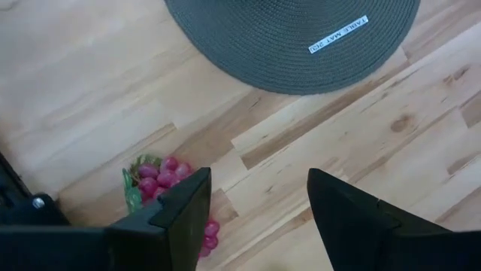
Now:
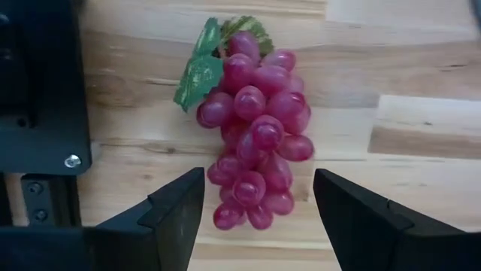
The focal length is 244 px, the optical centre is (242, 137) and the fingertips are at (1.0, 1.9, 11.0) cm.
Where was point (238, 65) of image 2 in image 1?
[146, 184]
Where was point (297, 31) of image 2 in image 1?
[168, 143]
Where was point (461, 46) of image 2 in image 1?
[248, 96]
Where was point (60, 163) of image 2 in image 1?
out of view
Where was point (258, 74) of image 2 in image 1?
[159, 179]
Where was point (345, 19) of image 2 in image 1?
[186, 122]
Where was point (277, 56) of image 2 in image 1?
[166, 161]
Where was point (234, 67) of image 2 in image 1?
[145, 186]
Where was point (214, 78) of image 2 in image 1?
[139, 199]
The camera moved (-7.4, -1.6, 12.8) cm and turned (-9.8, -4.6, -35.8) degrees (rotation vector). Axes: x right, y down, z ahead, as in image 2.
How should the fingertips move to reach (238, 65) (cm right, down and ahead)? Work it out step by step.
Match in image 1: (146, 184)
Lens distortion: small
Corrected for the turn = (146, 184) rotated by (9.8, 4.6, 35.8) degrees = (170, 86)
Shift in x = 170 - 238 = -68 px
Pixels from centre = 170 - 242 = -72 px
Depth = (focal length × move right - pixels from centre × move ahead) / shift = (244 × (-7.4) - (-72) × 12.8) / (-68) = (-1805.6 - (-921.6)) / (-68) = -884 / (-68) = 13.0 cm
Right of the camera = (x - centre x) × depth / focal length = (238 - 242) × 13.0 / 244 = -0.2 cm
Down from the camera = (y - centre y) × depth / focal length = (65 - 137) × 13.0 / 244 = -3.8 cm
From the fingertips = (right, down, depth) - fingertips = (-0.2, -3.8, 13.0) - (1.0, 1.9, 11.0) = (-1.2, -5.7, 2.0) cm
Would the fingertips close on that exact spot? no
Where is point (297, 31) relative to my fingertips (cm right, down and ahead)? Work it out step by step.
Match in image 1: (168, 143)
Lens distortion: small
Corrected for the turn = (168, 143) rotated by (9.8, 4.6, 35.8) degrees = (209, 65)
Shift in x = 209 - 297 = -88 px
Pixels from centre = 209 - 242 = -33 px
Depth = (focal length × move right - pixels from centre × move ahead) / shift = (244 × (-7.4) - (-33) × 12.8) / (-88) = (-1805.6 - (-422.4)) / (-88) = -1383.2 / (-88) = 15.7 cm
Right of the camera = (x - centre x) × depth / focal length = (297 - 242) × 15.7 / 244 = 3.5 cm
Down from the camera = (y - centre y) × depth / focal length = (31 - 137) × 15.7 / 244 = -6.8 cm
From the fingertips = (right, down, depth) - fingertips = (3.5, -6.8, 15.7) - (1.0, 1.9, 11.0) = (2.5, -8.7, 4.7) cm
Would the fingertips close on that exact spot? no
